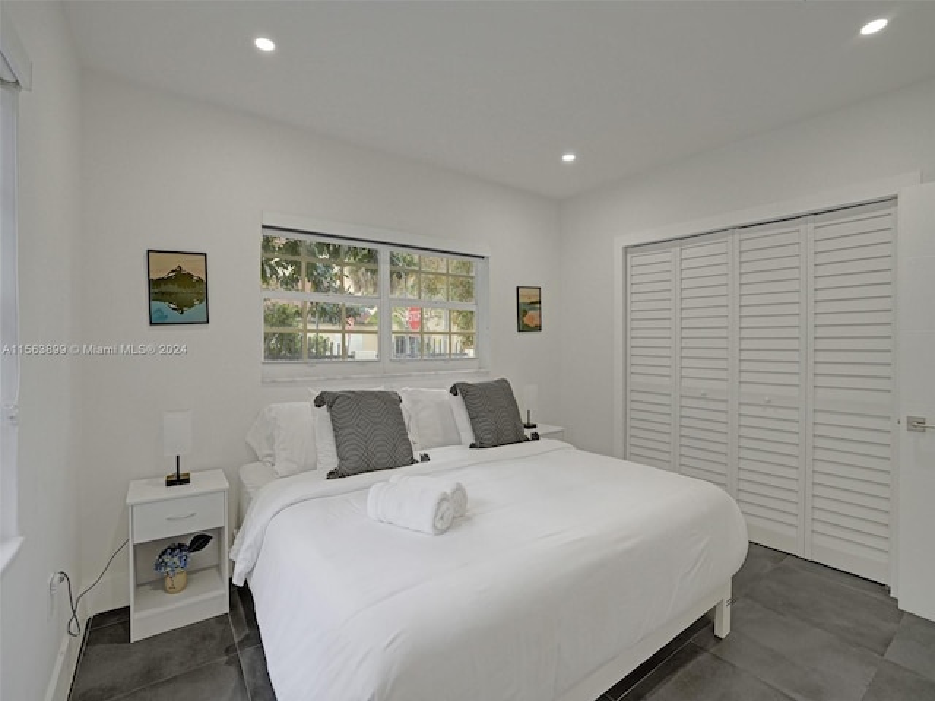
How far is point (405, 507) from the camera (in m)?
1.77
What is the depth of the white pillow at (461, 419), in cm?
313.3
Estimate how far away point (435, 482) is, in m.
1.85
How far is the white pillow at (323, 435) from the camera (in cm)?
252.5
